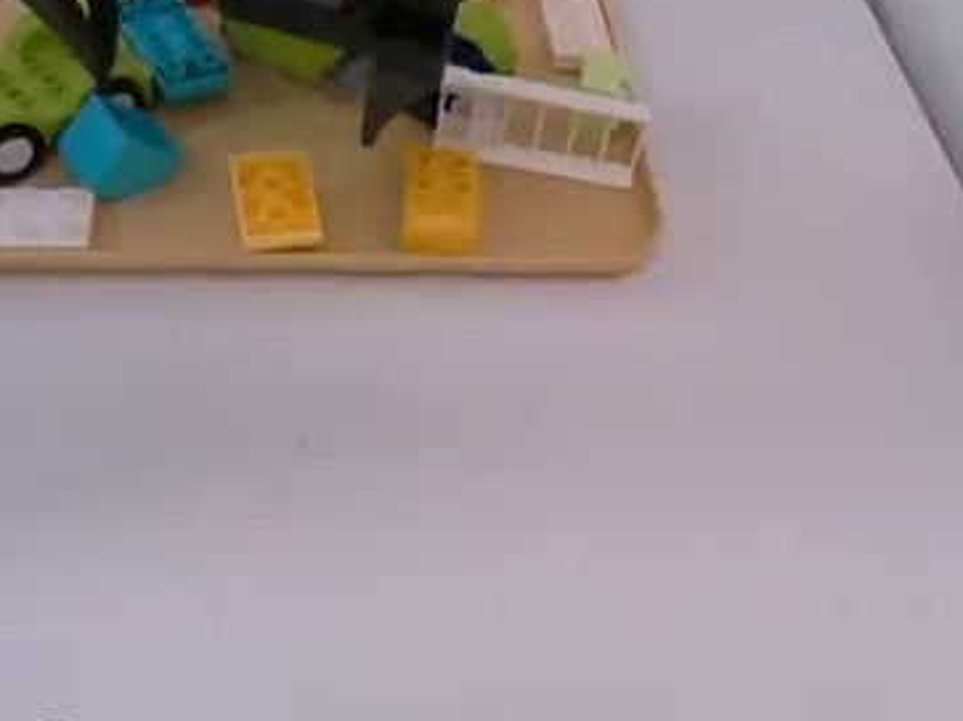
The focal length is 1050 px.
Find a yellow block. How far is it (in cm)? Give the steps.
Pixel: (274, 184)
Opposite edges: (236, 207), (315, 194)
Span in the image = √((315 - 236)² + (207 - 194)²) = 80 px
Actual span ≈ 3.2 cm
Depth = focal length · actual span / span in the image = 1050 · 3.2 / 80 = 42.0 cm
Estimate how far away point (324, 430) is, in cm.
40.2
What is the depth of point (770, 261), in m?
0.50
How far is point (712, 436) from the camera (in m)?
0.44
